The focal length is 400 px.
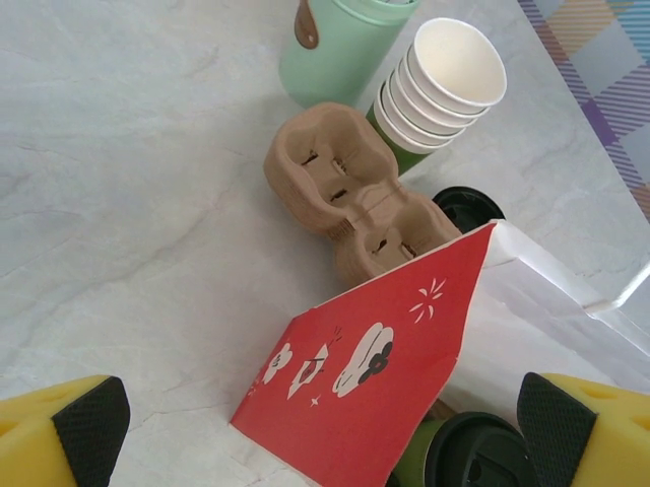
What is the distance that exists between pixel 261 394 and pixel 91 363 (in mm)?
142

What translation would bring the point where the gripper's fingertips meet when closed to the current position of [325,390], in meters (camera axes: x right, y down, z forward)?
(0.002, 0.036, 0.103)

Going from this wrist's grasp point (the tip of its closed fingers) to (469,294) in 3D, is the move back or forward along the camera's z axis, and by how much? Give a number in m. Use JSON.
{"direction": "forward", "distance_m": 0.046}

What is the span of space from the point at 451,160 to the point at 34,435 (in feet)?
1.725

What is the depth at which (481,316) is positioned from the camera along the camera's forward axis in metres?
0.214

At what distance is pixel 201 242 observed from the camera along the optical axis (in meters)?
0.378

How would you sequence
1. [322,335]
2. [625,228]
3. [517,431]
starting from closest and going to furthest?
[322,335]
[517,431]
[625,228]

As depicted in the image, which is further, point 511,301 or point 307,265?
point 307,265

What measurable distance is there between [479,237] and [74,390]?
0.137 metres

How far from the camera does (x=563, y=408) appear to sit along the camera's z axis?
0.077 m

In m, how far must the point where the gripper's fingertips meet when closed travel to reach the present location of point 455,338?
0.060

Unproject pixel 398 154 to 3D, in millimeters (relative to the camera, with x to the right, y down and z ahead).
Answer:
(77, -87, 385)

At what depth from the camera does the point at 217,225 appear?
389 millimetres

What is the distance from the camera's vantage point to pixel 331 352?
0.226m

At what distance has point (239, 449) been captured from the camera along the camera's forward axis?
0.332m

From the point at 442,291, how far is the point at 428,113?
0.710ft

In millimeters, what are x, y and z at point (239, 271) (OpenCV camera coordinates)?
(-76, 25, 381)

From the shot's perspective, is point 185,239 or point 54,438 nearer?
point 54,438

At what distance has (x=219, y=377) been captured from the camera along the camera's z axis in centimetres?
34.5

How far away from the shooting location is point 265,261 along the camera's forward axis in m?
0.394

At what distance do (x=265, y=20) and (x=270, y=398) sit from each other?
1.466 ft

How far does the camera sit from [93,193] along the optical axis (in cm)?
36.0

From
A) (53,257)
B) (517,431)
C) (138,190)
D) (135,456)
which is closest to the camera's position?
(517,431)

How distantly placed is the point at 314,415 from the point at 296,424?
16 mm

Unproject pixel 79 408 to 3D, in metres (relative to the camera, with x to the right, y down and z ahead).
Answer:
(-0.046, 0.032, 0.076)

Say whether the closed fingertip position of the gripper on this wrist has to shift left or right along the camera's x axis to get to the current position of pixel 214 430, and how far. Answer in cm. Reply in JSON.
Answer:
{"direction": "left", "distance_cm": 8.8}

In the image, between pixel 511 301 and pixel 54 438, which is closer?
pixel 54 438
